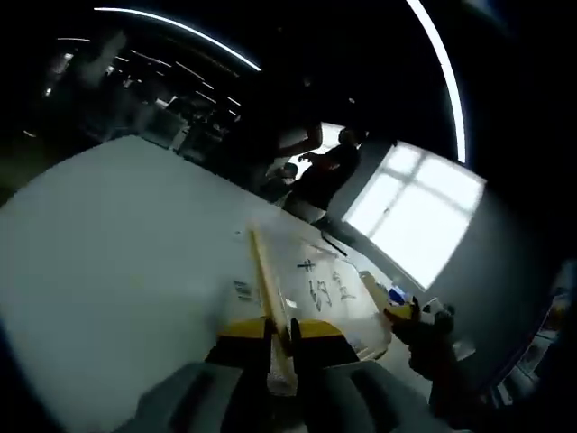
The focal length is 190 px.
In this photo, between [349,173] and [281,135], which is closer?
[281,135]

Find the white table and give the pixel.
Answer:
[117, 244]

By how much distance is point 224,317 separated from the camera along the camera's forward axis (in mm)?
221

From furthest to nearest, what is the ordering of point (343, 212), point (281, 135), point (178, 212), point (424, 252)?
point (343, 212)
point (424, 252)
point (281, 135)
point (178, 212)

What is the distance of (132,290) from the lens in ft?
0.501

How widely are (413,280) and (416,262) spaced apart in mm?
231

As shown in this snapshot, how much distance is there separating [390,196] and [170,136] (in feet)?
10.457

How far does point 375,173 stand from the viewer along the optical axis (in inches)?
119.00

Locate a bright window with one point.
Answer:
(416, 216)

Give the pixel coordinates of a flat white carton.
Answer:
[317,281]

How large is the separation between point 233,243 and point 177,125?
2.063m

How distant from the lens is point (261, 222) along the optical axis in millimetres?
697

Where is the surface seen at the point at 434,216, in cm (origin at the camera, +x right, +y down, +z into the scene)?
(204.4, -16.0, 203.9)

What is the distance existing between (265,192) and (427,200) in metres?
2.323

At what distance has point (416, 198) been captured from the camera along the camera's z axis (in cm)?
232.5

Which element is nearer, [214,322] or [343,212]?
[214,322]

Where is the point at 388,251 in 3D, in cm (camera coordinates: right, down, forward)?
(147.0, 33.8, 244.5)

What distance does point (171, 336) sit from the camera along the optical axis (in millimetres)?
145

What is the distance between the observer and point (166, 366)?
0.368 feet

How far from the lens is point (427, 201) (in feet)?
7.101
